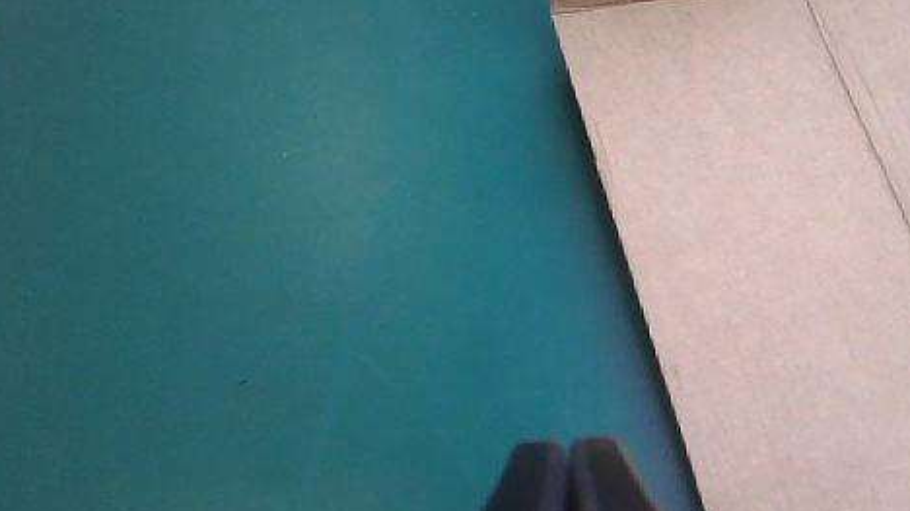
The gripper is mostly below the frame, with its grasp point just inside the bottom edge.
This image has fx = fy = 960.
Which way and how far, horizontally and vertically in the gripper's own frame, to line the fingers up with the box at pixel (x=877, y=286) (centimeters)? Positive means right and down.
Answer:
[9.7, 4.0]
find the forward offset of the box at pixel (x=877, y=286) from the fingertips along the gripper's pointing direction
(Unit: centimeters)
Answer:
16.9
